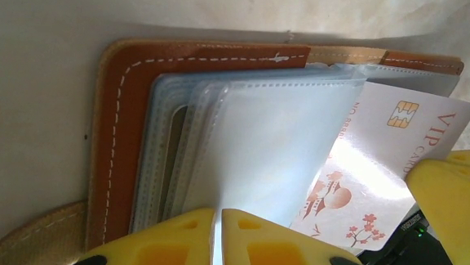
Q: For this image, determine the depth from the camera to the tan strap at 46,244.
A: 7.6 centimetres
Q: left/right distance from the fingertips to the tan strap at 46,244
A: left: 4.1 centimetres
